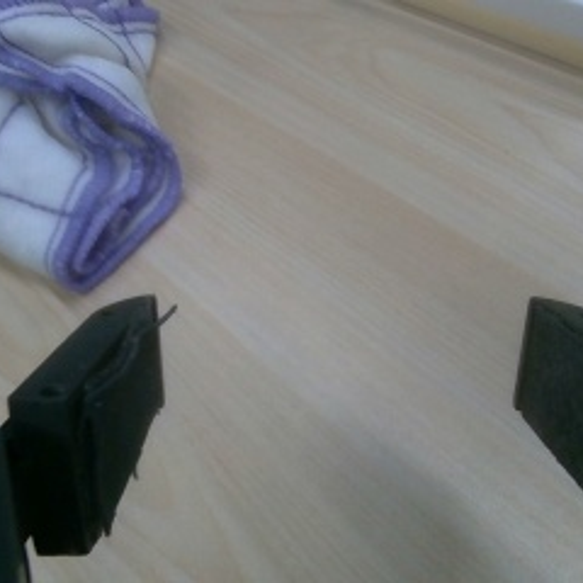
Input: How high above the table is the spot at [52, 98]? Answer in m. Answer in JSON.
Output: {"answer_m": 0.035}
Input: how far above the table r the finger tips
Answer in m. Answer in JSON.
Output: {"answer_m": 0.050}
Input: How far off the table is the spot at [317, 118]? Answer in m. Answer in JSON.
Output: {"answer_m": 0.000}
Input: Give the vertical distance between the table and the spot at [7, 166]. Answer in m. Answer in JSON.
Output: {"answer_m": 0.025}
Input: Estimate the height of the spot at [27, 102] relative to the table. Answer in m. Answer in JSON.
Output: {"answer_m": 0.032}
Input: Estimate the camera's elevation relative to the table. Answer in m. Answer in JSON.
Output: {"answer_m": 0.147}
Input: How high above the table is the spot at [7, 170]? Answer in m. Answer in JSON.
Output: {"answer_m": 0.024}
